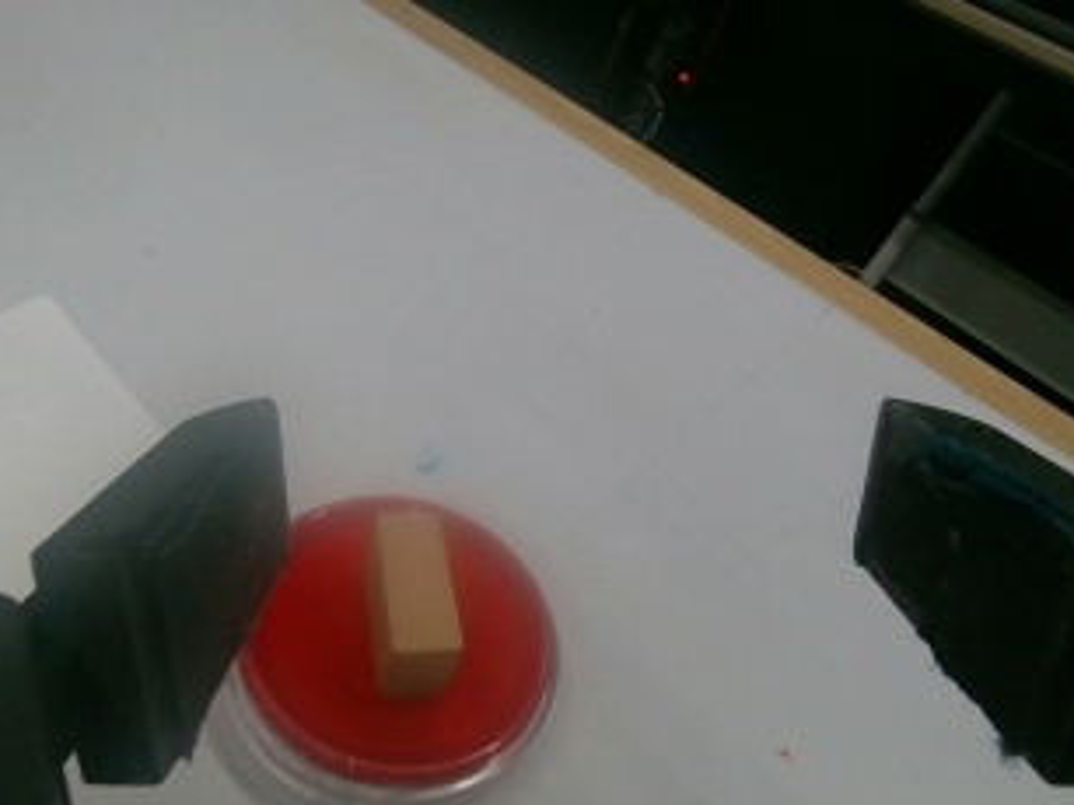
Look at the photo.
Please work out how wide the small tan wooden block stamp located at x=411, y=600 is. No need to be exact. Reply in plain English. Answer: The estimated width of the small tan wooden block stamp located at x=411, y=600 is 2 cm.
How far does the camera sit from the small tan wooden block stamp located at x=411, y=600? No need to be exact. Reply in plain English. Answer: The small tan wooden block stamp located at x=411, y=600 sits 16 cm from the camera.
